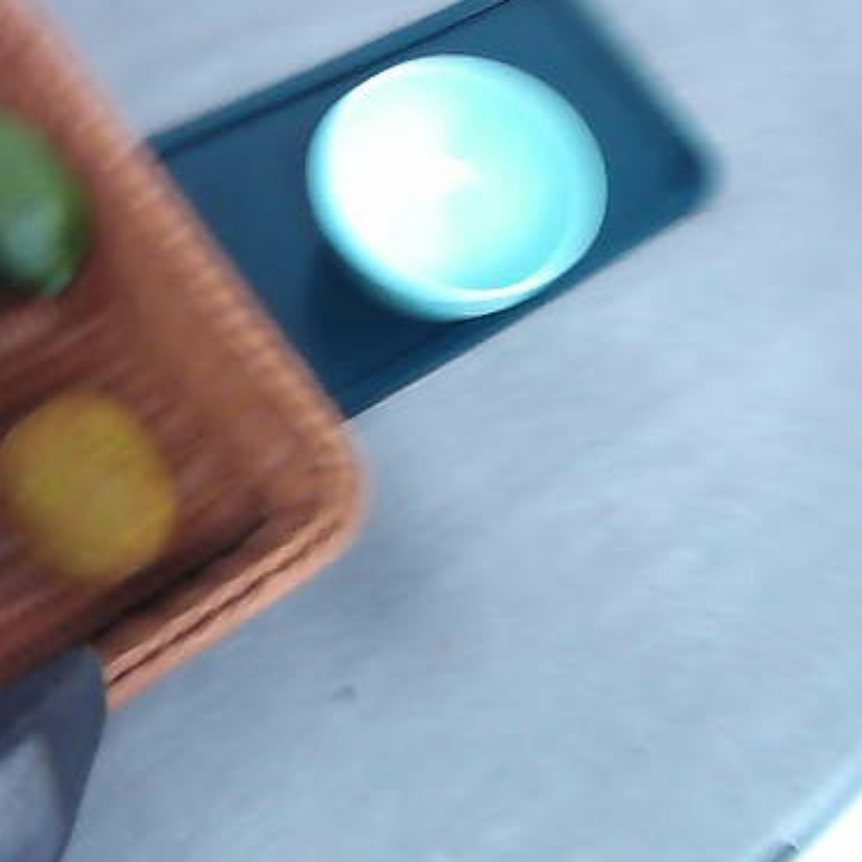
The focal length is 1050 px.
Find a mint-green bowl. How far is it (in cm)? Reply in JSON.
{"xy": [453, 182], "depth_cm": 50.8}
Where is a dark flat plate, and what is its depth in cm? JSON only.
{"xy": [648, 138], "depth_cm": 55.7}
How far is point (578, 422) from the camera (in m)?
0.489
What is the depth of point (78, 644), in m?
0.401
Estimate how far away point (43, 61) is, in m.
0.429
